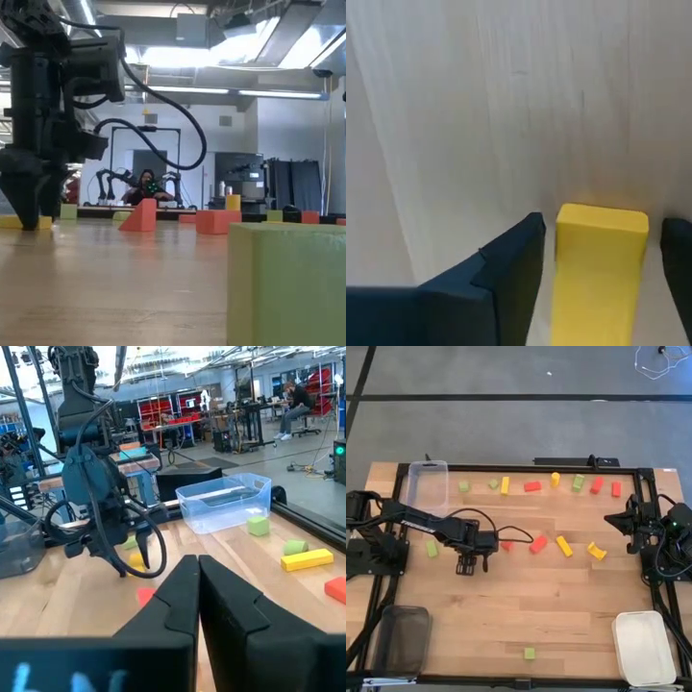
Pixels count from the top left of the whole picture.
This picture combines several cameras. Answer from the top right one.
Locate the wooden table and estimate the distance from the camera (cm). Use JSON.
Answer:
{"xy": [552, 96], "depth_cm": 9.9}

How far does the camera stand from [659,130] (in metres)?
0.090

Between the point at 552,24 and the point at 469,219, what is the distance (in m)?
0.075

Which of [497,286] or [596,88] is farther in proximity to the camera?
[596,88]

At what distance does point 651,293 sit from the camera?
0.106 meters

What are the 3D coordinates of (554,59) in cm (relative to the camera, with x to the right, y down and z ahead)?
(1.1, -3.5, 9.6)

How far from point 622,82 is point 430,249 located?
0.100m

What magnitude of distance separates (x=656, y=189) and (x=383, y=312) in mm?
83

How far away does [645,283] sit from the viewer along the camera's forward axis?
106mm

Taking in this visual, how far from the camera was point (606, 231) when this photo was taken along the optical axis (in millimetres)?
86

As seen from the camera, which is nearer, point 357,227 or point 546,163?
point 546,163

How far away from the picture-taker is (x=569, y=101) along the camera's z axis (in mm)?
98

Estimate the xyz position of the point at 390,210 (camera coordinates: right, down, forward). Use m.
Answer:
(-0.051, 0.015, 0.136)

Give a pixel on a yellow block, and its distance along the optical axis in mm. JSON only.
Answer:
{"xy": [600, 264], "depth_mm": 90}

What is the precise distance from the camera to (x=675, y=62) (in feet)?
0.273

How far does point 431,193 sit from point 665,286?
9.4 cm

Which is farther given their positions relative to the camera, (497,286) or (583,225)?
(583,225)

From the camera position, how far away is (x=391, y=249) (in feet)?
0.468

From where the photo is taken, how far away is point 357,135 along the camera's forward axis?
0.429 feet
